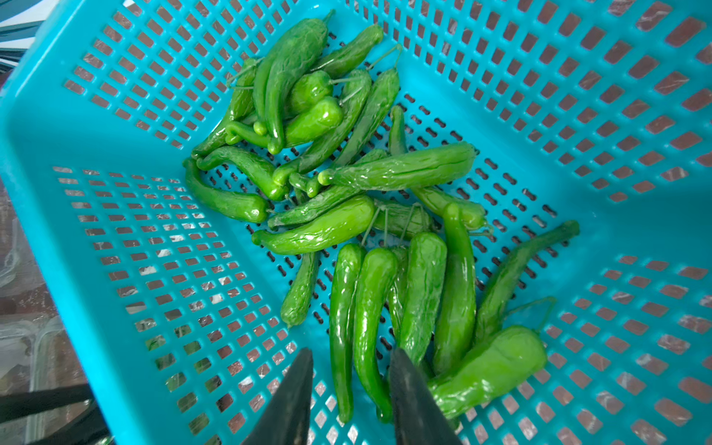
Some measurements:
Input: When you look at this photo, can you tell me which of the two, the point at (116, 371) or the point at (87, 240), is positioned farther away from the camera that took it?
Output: The point at (87, 240) is deeper.
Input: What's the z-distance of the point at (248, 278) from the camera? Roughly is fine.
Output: The depth is 211 millimeters.
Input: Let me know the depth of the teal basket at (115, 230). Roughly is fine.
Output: The camera is 164 millimeters from the teal basket at (115, 230).
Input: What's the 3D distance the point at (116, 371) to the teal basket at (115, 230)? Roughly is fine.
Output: It comes to 92 millimeters.
